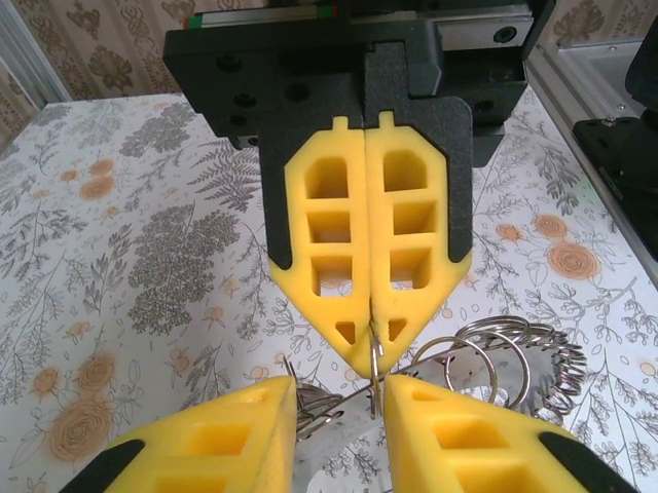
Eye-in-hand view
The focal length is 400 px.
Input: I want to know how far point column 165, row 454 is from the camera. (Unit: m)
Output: About 0.061 m.
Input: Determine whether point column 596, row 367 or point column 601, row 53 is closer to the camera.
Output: Point column 596, row 367.
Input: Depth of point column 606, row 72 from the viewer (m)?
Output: About 0.522 m.
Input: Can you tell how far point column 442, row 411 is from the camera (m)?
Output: About 0.072 m.
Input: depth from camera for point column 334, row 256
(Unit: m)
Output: About 0.098 m.
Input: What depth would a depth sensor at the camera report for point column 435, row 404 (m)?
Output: About 0.074 m.
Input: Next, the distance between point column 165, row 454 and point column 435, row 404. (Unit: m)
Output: About 0.047 m.
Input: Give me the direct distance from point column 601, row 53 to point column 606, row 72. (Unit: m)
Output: About 0.054 m.
